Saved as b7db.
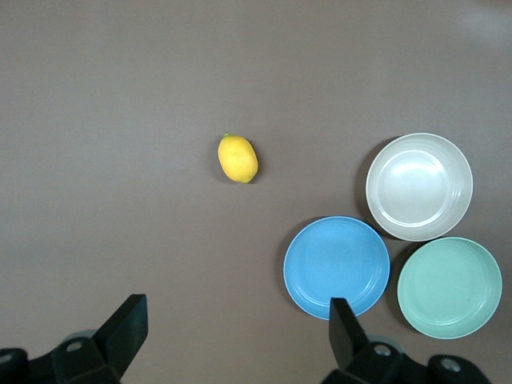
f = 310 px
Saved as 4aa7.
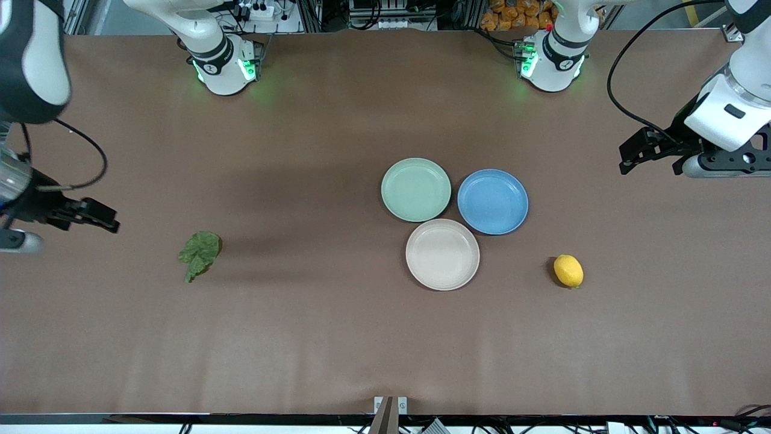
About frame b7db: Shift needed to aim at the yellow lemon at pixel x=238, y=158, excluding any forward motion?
2.3 centimeters left, 9.2 centimeters up
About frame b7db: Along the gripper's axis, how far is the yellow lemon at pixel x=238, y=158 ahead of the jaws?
Approximately 36.3 centimeters
